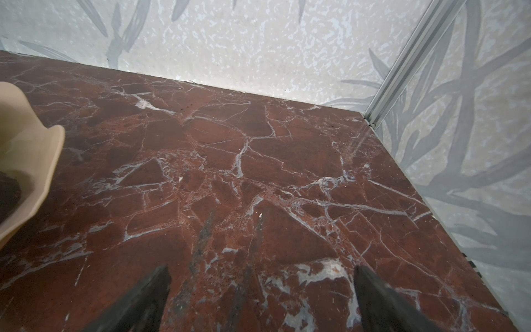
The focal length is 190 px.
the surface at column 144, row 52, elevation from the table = 0.023 m.
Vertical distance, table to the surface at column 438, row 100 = 0.081 m.
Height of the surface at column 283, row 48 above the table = 0.079 m.
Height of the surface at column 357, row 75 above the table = 0.060 m.
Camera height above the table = 0.180 m.
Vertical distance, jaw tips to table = 0.079 m.
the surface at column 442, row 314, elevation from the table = 0.000 m.
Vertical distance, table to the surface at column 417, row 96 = 0.067 m.
